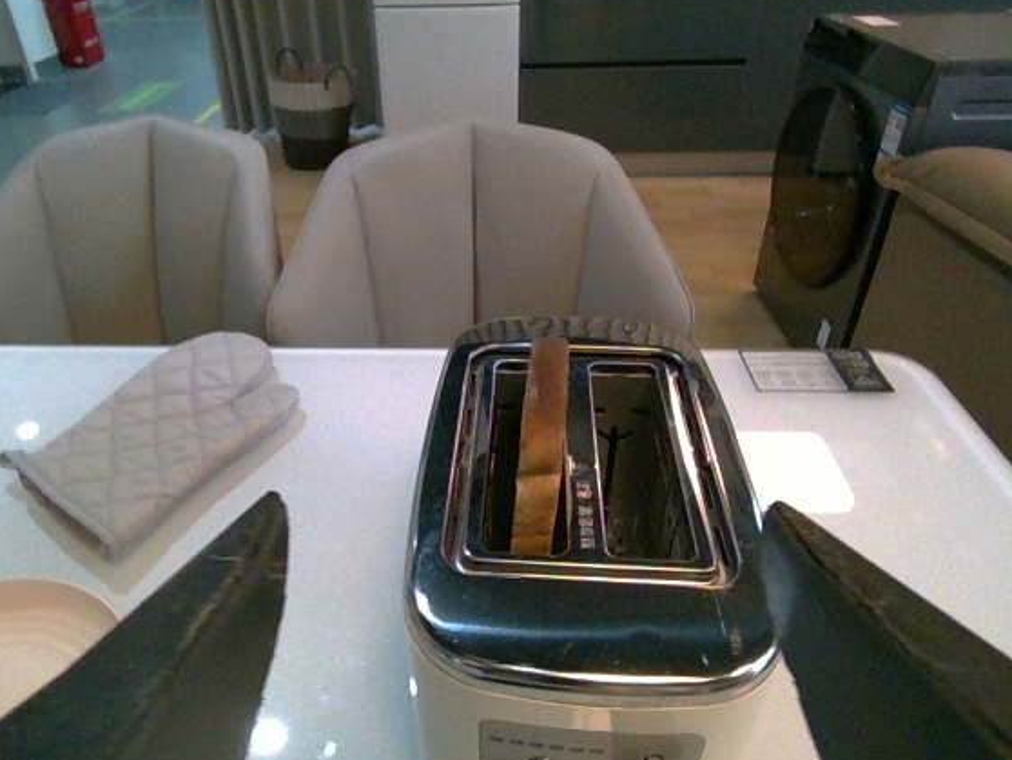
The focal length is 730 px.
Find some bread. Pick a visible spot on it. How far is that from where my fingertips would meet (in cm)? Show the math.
Where the fingertips would meet: pixel (519, 522), depth ≈ 10.0 cm
Bread: pixel (541, 443), depth ≈ 31.0 cm
Ahead = object depth - fingertip depth = 31.0 - 10.0 = 21.0 cm
Right of the fingertips ≈ 2.6 cm
Down from the fingertips ≈ 1.3 cm
Straight-line distance = √(ahead² + right² + down²) = √(21.0² + 2.6² + 1.3²) = 21.2 cm
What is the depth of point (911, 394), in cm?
70.2
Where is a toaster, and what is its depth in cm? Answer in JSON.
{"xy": [588, 641], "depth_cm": 26.4}
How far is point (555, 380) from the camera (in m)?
0.337
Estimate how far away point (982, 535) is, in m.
0.553
